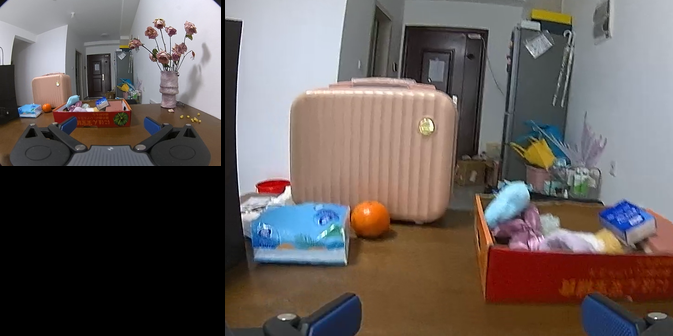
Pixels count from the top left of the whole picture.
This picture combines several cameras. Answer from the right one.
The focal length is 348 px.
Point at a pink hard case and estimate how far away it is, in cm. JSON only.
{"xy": [371, 147], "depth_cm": 57.2}
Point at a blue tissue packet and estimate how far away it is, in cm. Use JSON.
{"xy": [301, 232], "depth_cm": 41.5}
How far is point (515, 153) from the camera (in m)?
3.149
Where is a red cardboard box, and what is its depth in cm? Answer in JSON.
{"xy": [591, 279], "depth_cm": 38.6}
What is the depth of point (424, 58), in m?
4.547
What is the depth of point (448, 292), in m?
0.410
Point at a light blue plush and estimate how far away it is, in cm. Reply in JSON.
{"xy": [507, 201], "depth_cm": 48.3}
